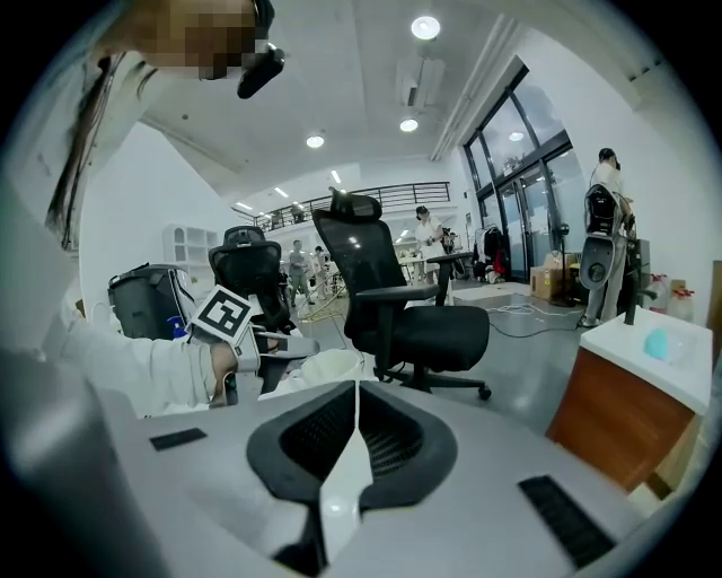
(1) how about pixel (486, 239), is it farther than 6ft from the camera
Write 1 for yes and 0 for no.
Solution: 1
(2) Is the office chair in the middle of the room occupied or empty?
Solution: Empty
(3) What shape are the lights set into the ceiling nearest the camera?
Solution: Round
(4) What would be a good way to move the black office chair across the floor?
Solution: Roll it gently by its backrest
